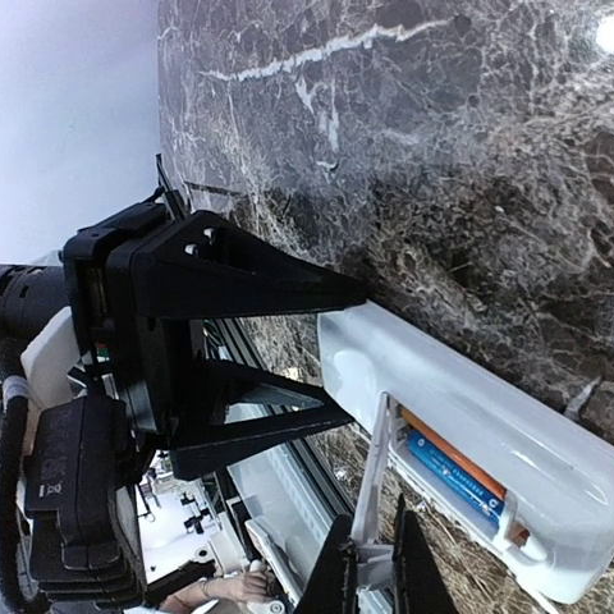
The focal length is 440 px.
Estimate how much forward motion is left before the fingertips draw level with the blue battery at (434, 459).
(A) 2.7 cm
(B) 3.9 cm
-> (A) 2.7 cm
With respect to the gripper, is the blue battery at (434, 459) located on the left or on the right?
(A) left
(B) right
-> (B) right
